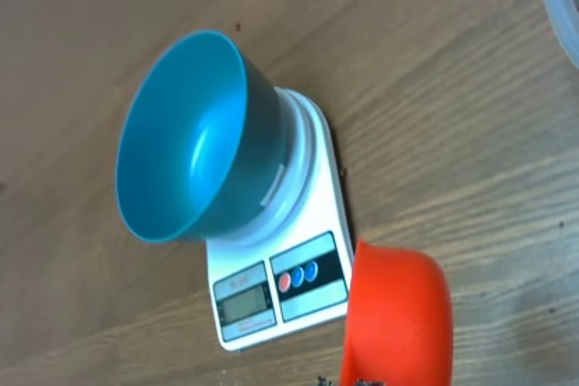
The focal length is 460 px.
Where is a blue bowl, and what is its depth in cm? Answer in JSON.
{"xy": [204, 131], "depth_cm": 41.6}
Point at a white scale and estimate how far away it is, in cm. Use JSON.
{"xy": [281, 261], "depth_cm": 36.7}
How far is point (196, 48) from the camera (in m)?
0.358
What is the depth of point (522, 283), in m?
0.274
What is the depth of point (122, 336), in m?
0.527
